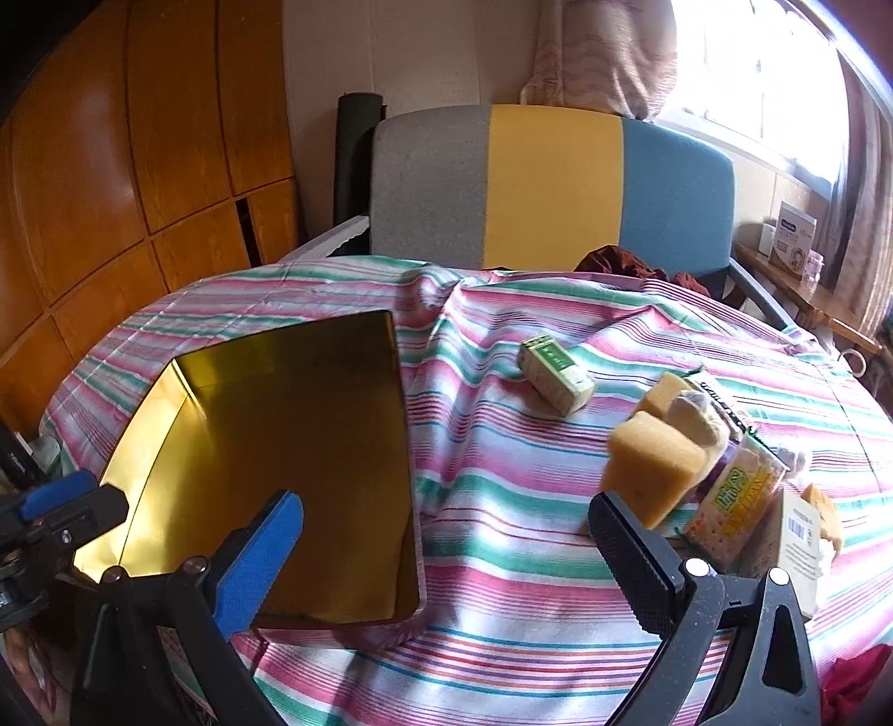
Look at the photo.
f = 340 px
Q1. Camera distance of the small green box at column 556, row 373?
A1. 27.4 cm

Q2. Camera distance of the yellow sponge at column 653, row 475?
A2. 15.4 cm

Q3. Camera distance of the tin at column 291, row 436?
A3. 27.8 cm

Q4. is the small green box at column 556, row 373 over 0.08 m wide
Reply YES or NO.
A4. NO

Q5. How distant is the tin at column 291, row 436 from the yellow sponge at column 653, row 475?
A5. 27.5 cm

